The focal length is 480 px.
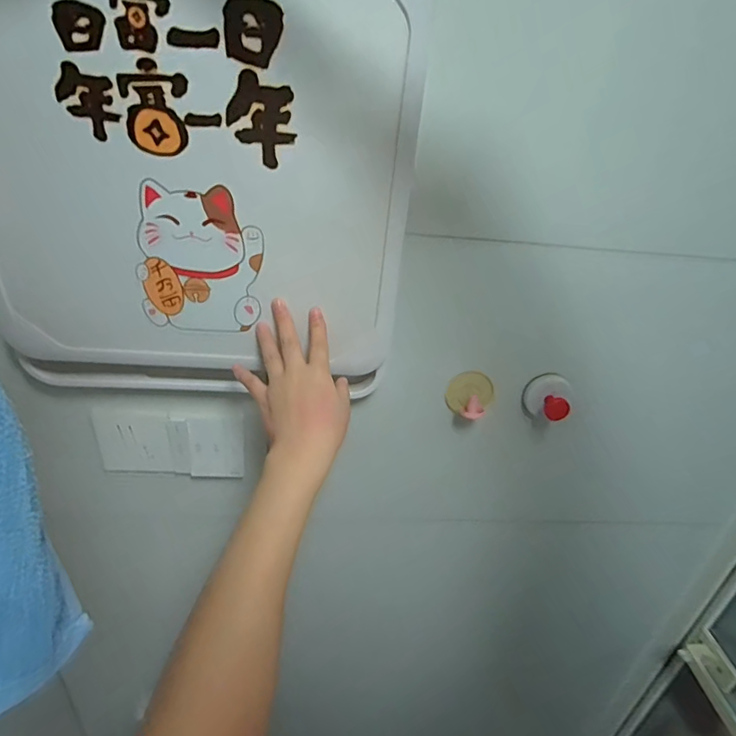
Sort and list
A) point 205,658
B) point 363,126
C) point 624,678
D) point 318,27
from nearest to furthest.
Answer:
1. point 205,658
2. point 318,27
3. point 363,126
4. point 624,678

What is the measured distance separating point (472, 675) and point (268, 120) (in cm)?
116.0

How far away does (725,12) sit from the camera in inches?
23.31

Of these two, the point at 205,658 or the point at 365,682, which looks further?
the point at 365,682

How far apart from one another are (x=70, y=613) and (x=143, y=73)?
36.4cm

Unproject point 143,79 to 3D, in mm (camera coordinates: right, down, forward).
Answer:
(-169, -218, 364)

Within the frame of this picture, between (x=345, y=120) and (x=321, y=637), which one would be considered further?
(x=321, y=637)

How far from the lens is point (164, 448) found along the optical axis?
578mm

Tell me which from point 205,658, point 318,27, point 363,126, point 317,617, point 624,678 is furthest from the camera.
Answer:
point 317,617

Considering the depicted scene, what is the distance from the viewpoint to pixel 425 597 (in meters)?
1.085

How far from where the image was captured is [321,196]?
0.417 meters

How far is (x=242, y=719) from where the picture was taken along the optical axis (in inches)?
10.38

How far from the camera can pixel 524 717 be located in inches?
40.85

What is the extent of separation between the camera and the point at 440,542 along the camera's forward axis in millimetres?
1041

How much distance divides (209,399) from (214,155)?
0.265 m

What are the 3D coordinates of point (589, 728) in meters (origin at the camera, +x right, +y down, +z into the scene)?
(0.446, 0.726, 0.972)

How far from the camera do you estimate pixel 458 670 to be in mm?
1081

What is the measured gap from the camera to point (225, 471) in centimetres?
60.0

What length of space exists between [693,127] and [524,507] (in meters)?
0.612

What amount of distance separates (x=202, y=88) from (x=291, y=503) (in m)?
0.319

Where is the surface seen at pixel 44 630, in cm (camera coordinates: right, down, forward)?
(-13.9, 11.2, 20.7)

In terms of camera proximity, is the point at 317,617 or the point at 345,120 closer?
the point at 345,120

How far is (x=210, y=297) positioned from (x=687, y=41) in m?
0.734
